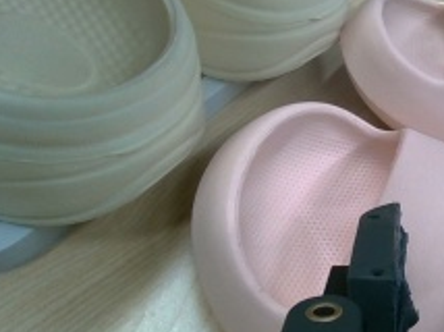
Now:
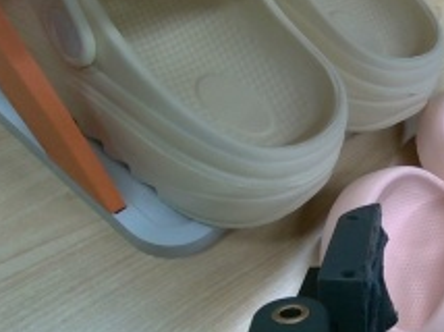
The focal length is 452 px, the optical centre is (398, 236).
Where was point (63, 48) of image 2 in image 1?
out of view
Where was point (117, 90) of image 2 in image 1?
out of view
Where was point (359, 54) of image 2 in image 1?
out of view
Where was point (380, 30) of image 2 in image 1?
out of view
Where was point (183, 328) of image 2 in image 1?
out of view
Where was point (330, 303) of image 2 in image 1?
on the gripper
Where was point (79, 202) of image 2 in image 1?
out of view
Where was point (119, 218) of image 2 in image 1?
out of view
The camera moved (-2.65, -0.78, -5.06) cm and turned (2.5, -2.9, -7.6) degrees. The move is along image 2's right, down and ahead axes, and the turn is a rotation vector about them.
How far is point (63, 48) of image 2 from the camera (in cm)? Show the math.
Same point in image 1: out of view, so can't triangulate
Depth by eye: about 16.4 cm
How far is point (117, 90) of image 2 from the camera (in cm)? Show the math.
Same point in image 1: out of view, so can't triangulate
Depth by eye: about 16.6 cm
